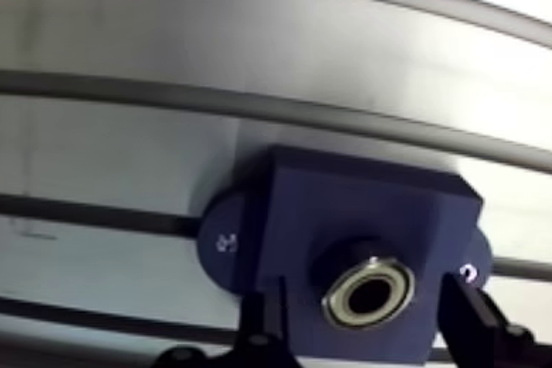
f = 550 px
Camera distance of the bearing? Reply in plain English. I'd say 18.7 centimeters.
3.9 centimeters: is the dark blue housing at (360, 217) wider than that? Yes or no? yes
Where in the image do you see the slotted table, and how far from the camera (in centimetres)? (98, 139), 18.9 centimeters
